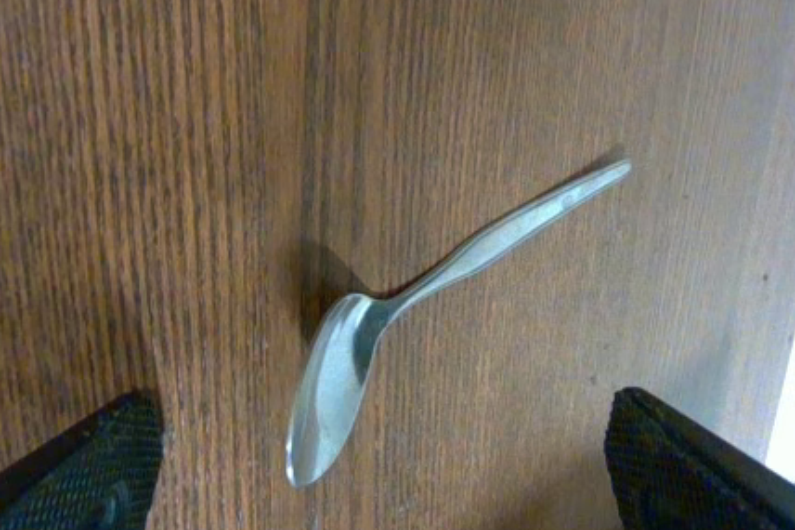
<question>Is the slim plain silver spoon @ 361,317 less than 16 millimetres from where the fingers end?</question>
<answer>no</answer>
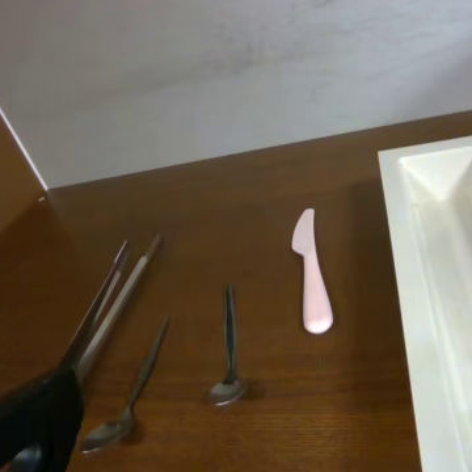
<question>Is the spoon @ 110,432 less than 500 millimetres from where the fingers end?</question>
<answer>yes</answer>
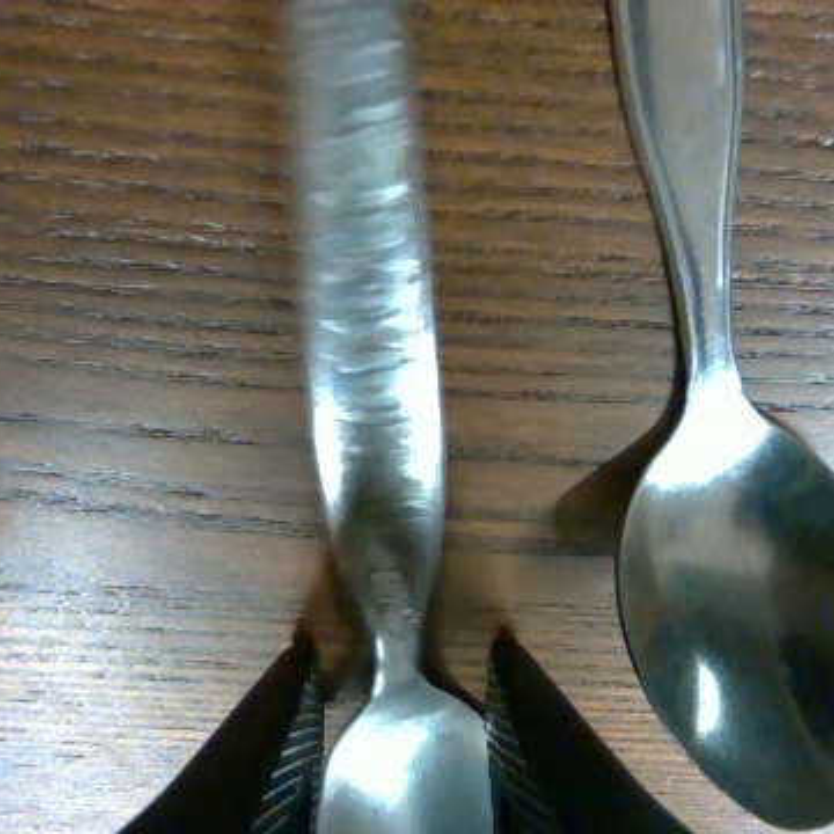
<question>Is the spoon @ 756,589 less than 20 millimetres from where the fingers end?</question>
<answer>no</answer>
